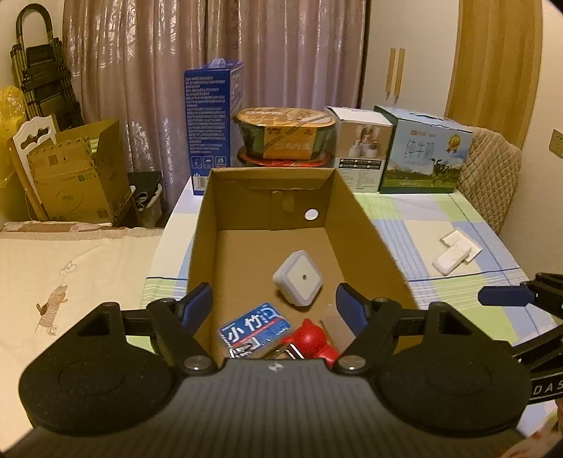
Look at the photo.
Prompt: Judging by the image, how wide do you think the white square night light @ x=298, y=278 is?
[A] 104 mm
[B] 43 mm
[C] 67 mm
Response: [C] 67 mm

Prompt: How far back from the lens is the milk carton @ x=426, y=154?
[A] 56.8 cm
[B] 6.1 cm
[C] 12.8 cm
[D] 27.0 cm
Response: [A] 56.8 cm

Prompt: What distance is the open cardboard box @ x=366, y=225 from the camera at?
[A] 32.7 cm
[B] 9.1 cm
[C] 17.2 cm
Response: [A] 32.7 cm

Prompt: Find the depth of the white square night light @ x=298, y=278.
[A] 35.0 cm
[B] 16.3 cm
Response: [A] 35.0 cm

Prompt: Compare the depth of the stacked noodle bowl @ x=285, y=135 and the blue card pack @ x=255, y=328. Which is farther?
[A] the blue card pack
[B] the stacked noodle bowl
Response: [B] the stacked noodle bowl

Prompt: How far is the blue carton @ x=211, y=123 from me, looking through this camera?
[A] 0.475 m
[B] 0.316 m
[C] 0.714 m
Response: [A] 0.475 m

